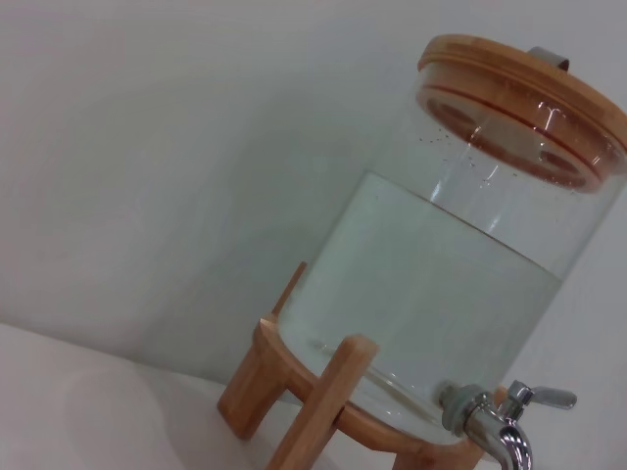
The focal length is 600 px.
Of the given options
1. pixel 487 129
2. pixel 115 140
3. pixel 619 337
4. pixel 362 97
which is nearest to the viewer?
pixel 487 129

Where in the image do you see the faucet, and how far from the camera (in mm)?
(504, 421), 335 mm

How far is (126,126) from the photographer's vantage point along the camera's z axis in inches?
16.54

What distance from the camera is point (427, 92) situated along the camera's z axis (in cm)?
35.9

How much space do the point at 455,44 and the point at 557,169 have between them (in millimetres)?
90

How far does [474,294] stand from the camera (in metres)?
0.336

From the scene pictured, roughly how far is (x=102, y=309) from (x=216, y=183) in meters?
0.130

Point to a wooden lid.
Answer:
(524, 92)

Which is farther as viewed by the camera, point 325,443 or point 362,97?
point 362,97

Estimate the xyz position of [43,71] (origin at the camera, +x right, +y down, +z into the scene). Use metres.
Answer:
(-0.169, -0.107, 0.387)

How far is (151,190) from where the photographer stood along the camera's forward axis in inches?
17.44

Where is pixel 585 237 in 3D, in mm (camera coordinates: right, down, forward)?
(168, 0, 365)

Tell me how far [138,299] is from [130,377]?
0.196 feet

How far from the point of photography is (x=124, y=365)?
0.469 meters

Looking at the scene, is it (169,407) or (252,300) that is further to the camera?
(252,300)

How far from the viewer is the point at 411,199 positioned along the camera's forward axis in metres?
0.341

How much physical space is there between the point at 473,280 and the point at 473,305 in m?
0.015

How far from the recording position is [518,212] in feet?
1.091

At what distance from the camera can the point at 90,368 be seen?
17.19 inches
